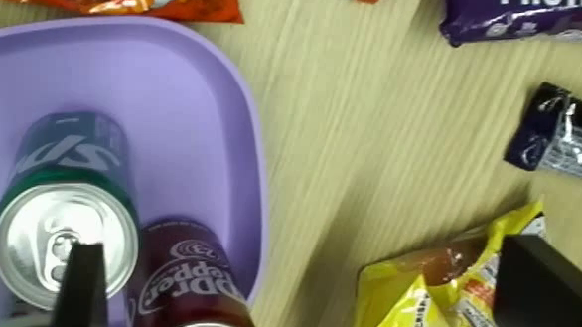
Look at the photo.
What distance is pixel (x=381, y=171) from the camera at? Round it.

It's 40 centimeters away.

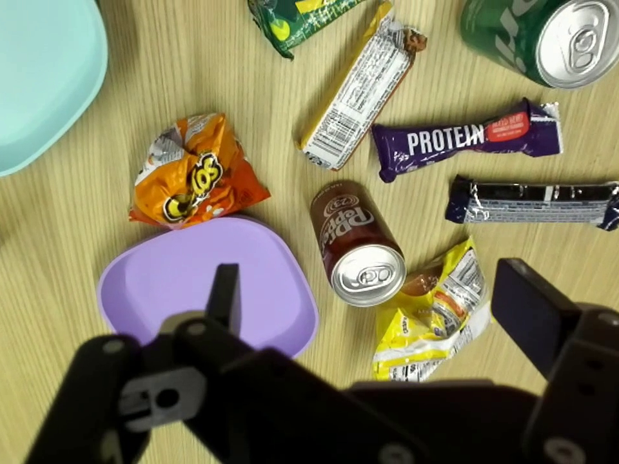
What distance is the yellow snack bag at (x=436, y=315) from the camera at? Round it.

It's 44 centimeters away.

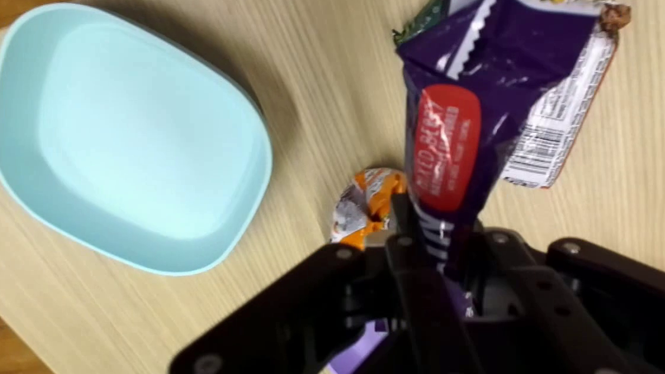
What distance is the barcoded bar at (x=550, y=127) from the camera at? Round it.

It's 26 centimeters away.

